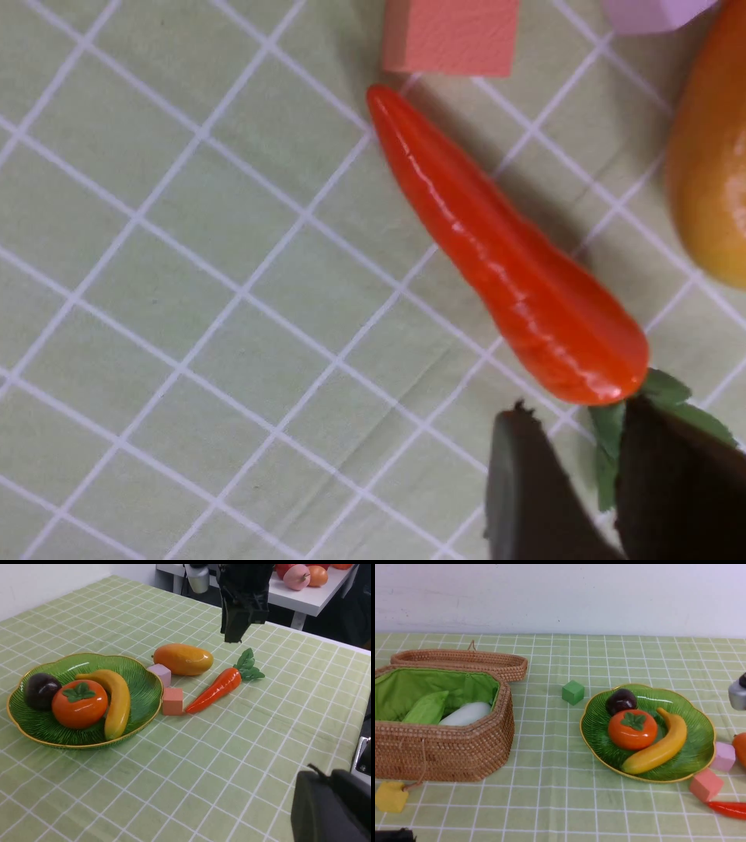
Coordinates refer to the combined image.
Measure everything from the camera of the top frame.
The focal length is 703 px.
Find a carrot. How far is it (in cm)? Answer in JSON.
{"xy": [507, 257], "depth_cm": 24.9}
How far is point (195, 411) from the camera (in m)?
0.281
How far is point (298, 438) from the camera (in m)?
0.289
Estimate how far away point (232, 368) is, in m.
0.280
